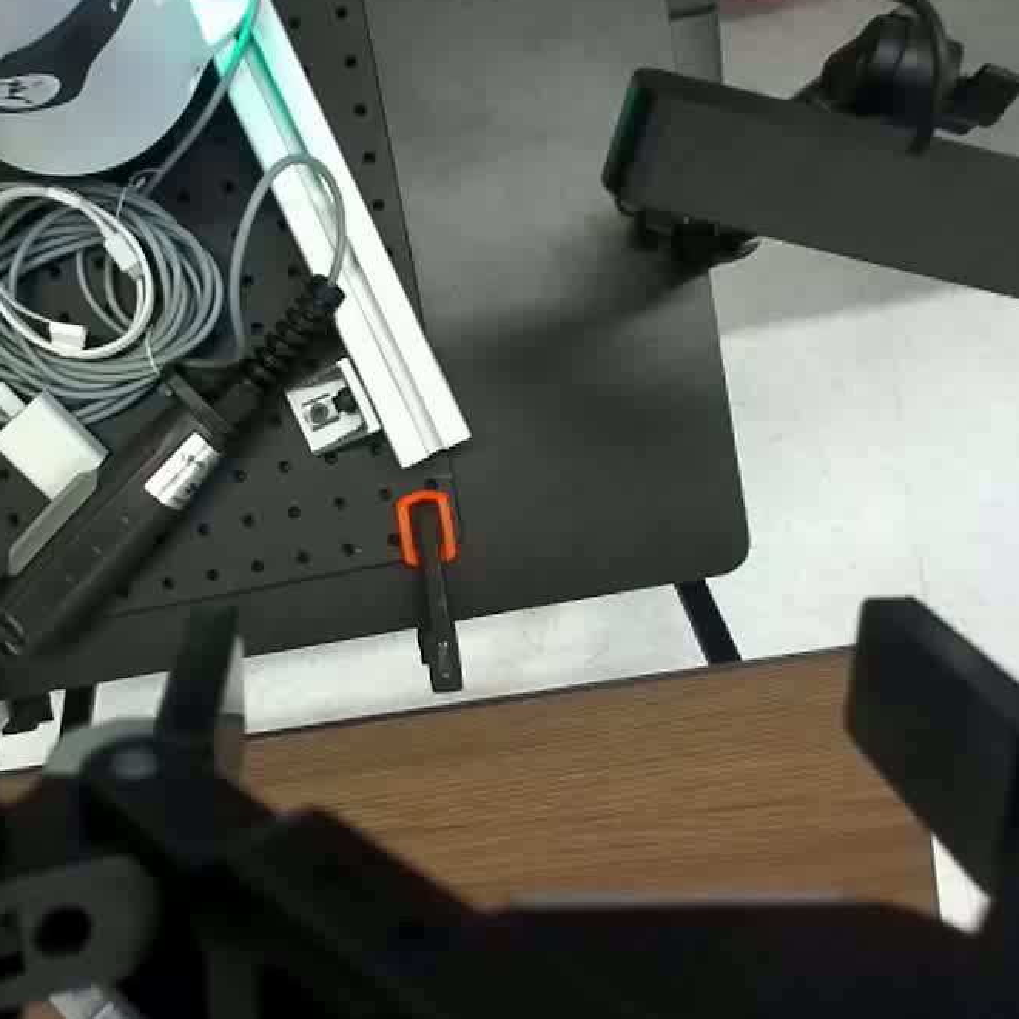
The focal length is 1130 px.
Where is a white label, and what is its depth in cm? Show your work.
Pixel: (181, 475)
Edge pixels: (160, 500), (207, 443)
Size in the image = √((207 − 160)² + (500 − 443)²) = 74 px
Physical size ≈ 3.9 cm
Distance = focal length × physical size ÷ size in the image = 1130 × 3.9 ÷ 74 = 59.6 cm
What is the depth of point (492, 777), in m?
0.669
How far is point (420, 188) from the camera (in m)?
0.607
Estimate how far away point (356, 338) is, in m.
0.584
